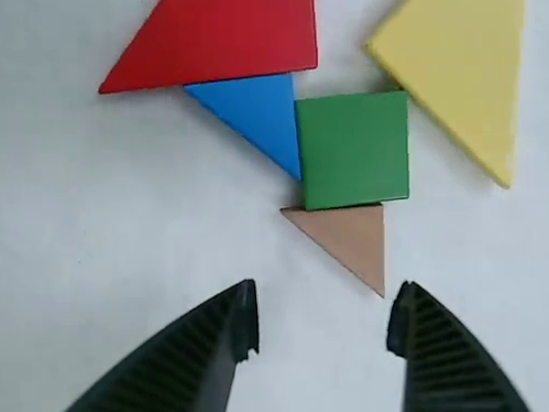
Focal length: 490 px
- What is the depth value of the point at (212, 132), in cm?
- 15.9 centimetres.
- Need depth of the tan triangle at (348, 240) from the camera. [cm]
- 16.3 centimetres.
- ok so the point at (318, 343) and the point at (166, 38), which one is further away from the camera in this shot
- The point at (318, 343).
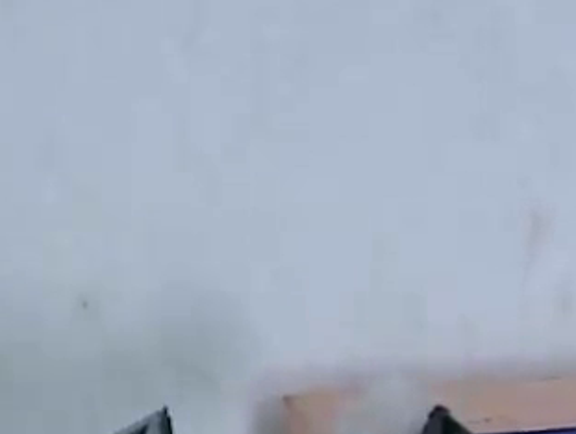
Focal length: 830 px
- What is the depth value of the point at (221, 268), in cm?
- 17.1 centimetres.
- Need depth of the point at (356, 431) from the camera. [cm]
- 16.3 centimetres.
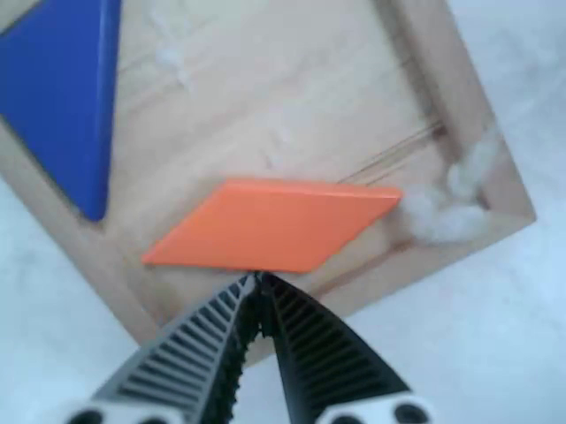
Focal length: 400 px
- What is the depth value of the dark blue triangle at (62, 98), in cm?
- 11.6 centimetres.
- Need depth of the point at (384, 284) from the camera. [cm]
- 13.3 centimetres.
